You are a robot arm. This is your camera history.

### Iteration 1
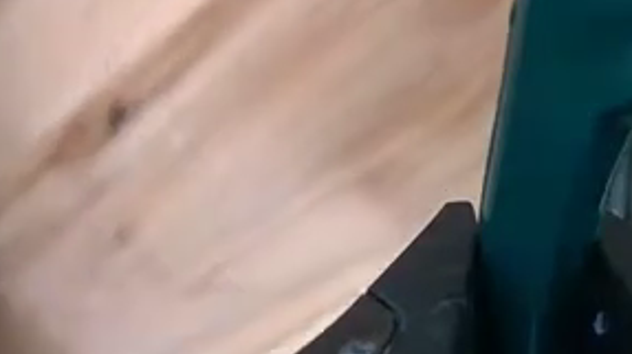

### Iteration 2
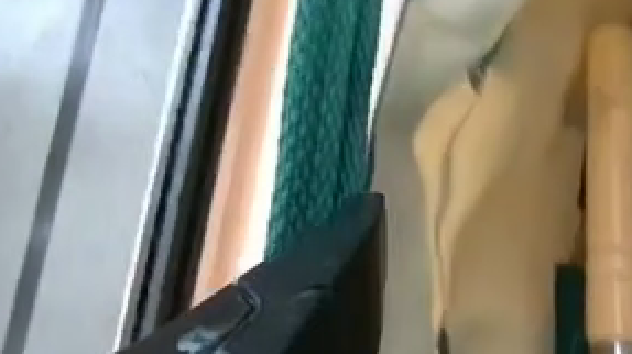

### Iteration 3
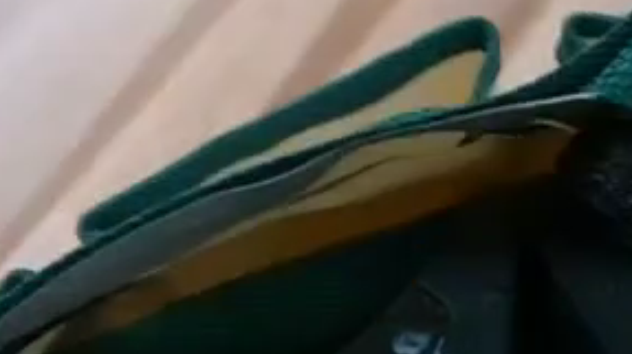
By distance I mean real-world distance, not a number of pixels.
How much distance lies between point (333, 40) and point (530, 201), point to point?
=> 6.2 inches
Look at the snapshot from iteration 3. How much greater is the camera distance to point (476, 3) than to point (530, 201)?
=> 5.7 inches
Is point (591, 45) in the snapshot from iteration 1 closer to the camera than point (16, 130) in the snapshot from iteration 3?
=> yep
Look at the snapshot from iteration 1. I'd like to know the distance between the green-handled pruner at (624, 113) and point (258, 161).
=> 5.3 inches
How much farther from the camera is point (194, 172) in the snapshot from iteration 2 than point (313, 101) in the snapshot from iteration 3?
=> 5.1 inches
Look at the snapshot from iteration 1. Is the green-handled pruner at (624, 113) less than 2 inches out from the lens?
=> nope
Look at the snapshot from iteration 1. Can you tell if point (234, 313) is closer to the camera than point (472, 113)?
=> nope
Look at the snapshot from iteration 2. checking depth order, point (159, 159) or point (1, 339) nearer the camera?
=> point (159, 159)
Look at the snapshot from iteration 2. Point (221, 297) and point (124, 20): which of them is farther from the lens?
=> point (124, 20)
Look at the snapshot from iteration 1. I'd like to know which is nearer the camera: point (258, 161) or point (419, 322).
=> point (419, 322)
